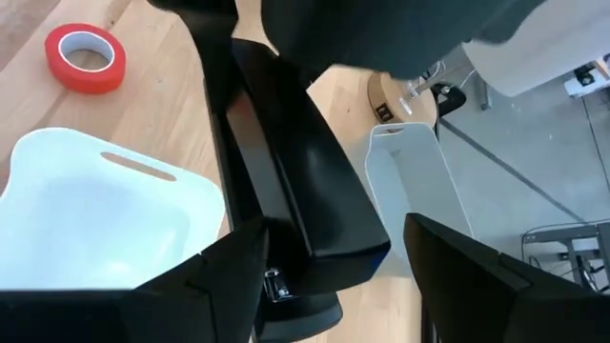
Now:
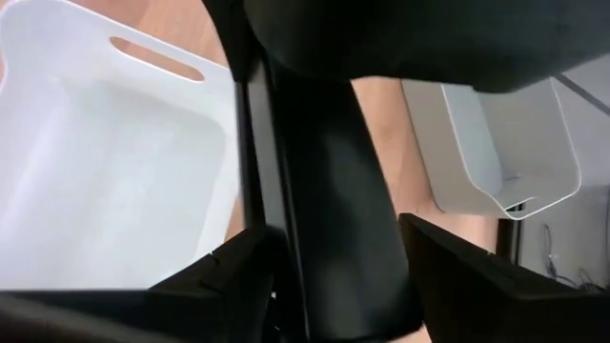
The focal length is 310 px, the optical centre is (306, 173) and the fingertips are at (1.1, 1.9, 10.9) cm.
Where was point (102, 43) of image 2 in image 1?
[93, 155]
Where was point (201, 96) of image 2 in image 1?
[171, 192]
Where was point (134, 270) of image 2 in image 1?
out of view
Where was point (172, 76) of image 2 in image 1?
[148, 177]
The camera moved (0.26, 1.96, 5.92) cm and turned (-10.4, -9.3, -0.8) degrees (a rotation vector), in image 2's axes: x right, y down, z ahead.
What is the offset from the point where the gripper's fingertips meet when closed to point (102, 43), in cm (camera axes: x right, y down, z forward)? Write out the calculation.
In image 1: (93, 155)
Lens distortion: small
With the camera's turn undone = (93, 155) rotated by (10.4, 9.3, 0.8) degrees = (156, 99)
Disparity in y = 99 - 43 = 56 px
Pixels from centre = 99 - 173 = -74 px
Depth = (focal length * move down - pixels from centre * move ahead) / disparity = (310 * 1.96 - (-74) * 5.92) / 56 = (607.6 - (-438.08)) / 56 = 1045.68 / 56 = 18.7 cm
Right of the camera ≈ -12.5 cm
Down from the camera ≈ -8.0 cm
From the fingertips = (right, down, depth) - fingertips = (-12.5, -8.0, 18.7) - (1.1, 1.9, 10.9) = (-13.6, -9.9, 7.8) cm
Between the fingers? no
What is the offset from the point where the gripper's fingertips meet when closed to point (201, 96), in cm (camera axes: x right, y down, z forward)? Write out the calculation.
In image 1: (171, 192)
Lens distortion: small
With the camera's turn undone = (171, 192) rotated by (10.4, 9.3, 0.8) degrees = (227, 134)
Disparity in y = 134 - 96 = 38 px
Pixels from centre = 134 - 173 = -39 px
Depth = (focal length * move down - pixels from centre * move ahead) / disparity = (310 * 1.96 - (-39) * 5.92) / 38 = (607.6 - (-230.88)) / 38 = 838.48 / 38 = 22.1 cm
Right of the camera = (x - centre x) * depth / focal length = (201 - 306) * 22.1 / 310 = -7.5 cm
Down from the camera = (y - centre y) * depth / focal length = (96 - 173) * 22.1 / 310 = -5.5 cm
From the fingertips = (right, down, depth) - fingertips = (-7.5, -5.5, 22.1) - (1.1, 1.9, 10.9) = (-8.6, -7.4, 11.2) cm
Between the fingers? no
